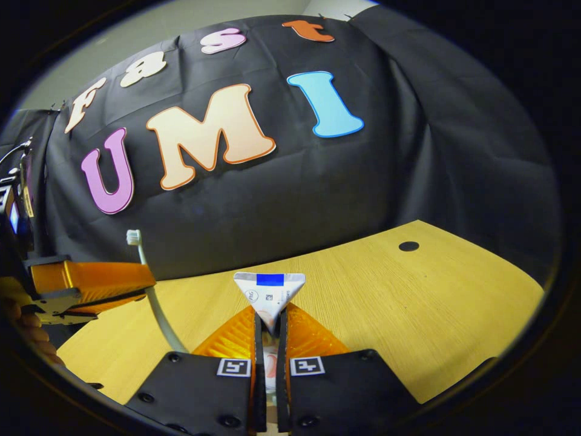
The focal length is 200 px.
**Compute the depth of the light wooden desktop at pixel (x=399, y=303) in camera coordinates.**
8.9 inches

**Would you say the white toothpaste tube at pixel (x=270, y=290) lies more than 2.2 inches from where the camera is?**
Yep

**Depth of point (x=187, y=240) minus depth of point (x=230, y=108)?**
2.8 inches

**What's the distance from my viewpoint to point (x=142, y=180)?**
17.4 inches

